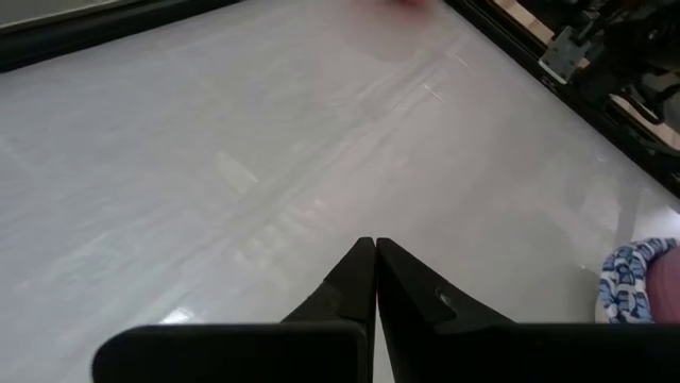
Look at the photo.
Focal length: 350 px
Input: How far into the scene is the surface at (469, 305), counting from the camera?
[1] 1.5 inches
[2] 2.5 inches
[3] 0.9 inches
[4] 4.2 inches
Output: [2] 2.5 inches
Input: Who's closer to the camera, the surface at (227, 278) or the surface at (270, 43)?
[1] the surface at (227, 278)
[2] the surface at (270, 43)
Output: [1] the surface at (227, 278)
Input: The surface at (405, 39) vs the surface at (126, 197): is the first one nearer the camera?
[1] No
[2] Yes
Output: [1] No
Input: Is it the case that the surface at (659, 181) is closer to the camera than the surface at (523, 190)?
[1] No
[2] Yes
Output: [1] No
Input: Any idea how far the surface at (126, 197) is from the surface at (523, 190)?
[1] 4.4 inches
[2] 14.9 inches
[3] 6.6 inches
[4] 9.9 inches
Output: [2] 14.9 inches
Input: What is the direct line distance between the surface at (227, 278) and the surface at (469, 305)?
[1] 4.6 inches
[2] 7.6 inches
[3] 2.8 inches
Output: [2] 7.6 inches
